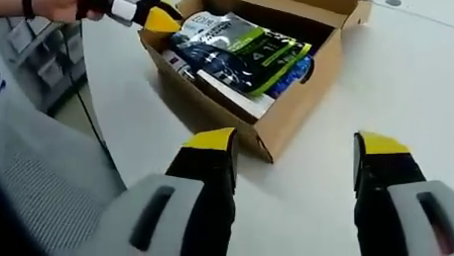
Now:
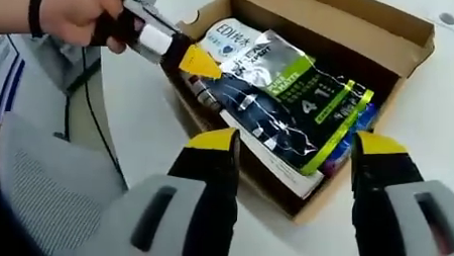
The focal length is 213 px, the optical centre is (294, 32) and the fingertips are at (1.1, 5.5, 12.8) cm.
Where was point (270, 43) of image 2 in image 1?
[231, 20]
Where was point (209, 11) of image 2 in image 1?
[184, 5]
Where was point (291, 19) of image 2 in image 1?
[248, 2]
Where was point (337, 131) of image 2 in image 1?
[280, 71]
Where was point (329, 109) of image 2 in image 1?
[273, 57]
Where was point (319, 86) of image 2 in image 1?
[267, 44]
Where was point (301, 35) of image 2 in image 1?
[256, 15]
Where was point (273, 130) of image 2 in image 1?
[230, 72]
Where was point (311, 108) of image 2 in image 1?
[259, 57]
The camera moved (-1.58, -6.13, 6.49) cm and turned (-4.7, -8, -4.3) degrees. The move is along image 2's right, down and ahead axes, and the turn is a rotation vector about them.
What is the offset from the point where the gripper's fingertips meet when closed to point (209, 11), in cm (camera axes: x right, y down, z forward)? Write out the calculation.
In image 1: (184, 5)
Lens distortion: too large to triangulate
Depth: about 31.8 cm
Right of the camera: about -13.6 cm
Down from the camera: about -3.3 cm
From the fingertips = (right, down, depth) - fingertips = (-13.6, -3.3, 31.8) - (1.1, 5.5, 12.8) = (-14.7, -8.8, 19.0) cm
Would closing now pinch that exact spot? no
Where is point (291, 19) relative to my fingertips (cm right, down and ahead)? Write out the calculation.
In image 1: (248, 2)
Lens distortion: small
With the camera's turn undone = (248, 2) rotated by (4.7, 8, 4.3) degrees = (281, -18)
Parallax in y = -18 - 19 = -37 px
Pixels from centre = -18 - 32 = -50 px
Depth = (focal length * move down - pixels from centre * move ahead) / parallax = (213 * (-6.13) - (-50) * 6.49) / (-37) = (-1305.69 - (-324.5)) / (-37) = -981.19 / (-37) = 26.5 cm
Right of the camera = (x - centre x) * depth / focal length = (291 - 294) * 26.5 / 213 = -0.4 cm
Down from the camera = (y - centre y) * depth / focal length = (19 - 32) * 26.5 / 213 = -1.6 cm
From the fingertips = (right, down, depth) - fingertips = (-0.4, -1.6, 26.5) - (1.1, 5.5, 12.8) = (-1.5, -7.1, 13.7) cm
Would closing now pinch that exact spot? no
